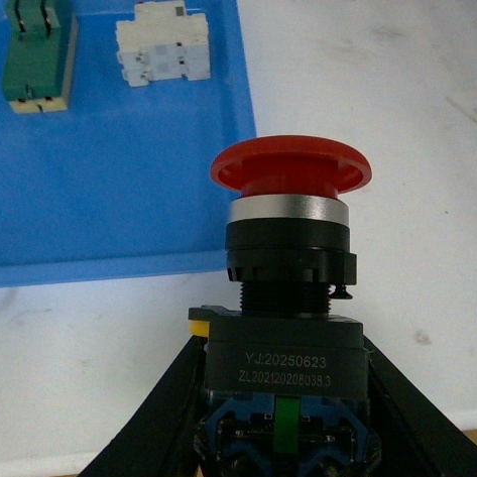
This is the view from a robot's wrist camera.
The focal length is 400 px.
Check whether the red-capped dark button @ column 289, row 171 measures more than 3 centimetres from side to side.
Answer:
no
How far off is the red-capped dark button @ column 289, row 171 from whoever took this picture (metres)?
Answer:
approximately 0.083 metres
